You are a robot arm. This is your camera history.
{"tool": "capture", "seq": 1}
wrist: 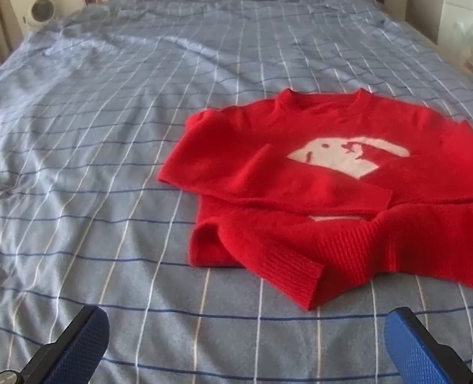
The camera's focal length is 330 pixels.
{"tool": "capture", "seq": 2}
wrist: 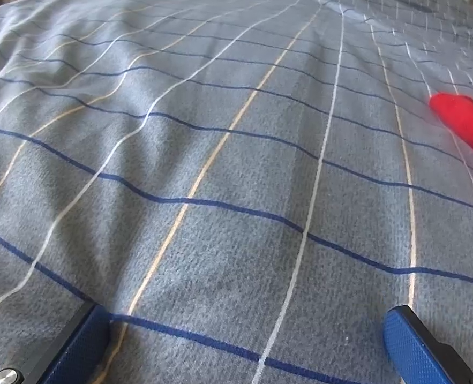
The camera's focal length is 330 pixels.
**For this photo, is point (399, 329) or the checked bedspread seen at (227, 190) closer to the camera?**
Point (399, 329).

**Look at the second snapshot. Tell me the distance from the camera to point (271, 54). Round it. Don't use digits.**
Twenty-seven centimetres.

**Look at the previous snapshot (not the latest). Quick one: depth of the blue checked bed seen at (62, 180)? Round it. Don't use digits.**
Forty-two centimetres.

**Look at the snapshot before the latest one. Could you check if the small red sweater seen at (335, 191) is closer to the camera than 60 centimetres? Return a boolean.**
True

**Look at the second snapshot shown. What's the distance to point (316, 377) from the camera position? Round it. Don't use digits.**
Eight centimetres.

